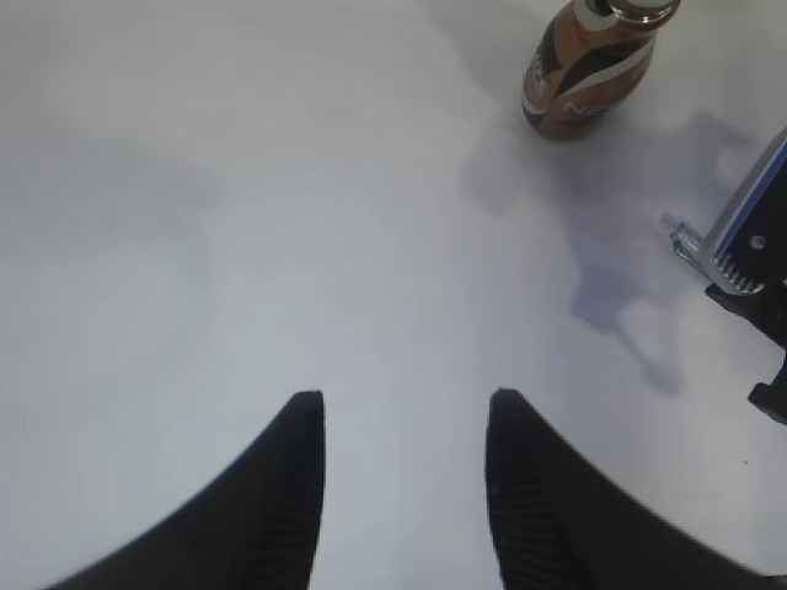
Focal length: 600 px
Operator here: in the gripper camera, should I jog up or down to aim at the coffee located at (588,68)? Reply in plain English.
To aim directly at the coffee located at (588,68), the end effector must shift, in its own camera frame, up.
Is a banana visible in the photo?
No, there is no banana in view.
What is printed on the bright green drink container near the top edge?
The container is brown, not green; the letters "NE" are partly visible.
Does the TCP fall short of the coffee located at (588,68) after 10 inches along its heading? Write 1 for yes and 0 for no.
0
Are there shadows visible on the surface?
Yes, shadows are visible on the surface.
